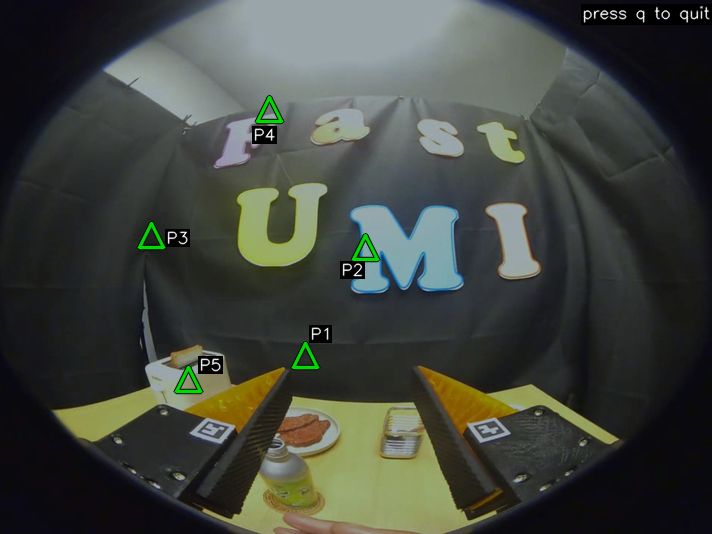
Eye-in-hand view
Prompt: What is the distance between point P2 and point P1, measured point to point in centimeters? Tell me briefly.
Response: Taking depth into account, point P2 and point P1 are 41.2 cm apart.

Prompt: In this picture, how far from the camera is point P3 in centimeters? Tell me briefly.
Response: The range from the camera to point P3 is 80.9 cm.

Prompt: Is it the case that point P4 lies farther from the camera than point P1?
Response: Yes.

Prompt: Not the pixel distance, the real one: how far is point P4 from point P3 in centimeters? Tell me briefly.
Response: The actual distance between point P4 and point P3 is close to 87.4 cm.

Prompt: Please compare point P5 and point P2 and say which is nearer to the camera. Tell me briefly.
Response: Depth-wise, of point P5 and point P2, the nearer is point P5.

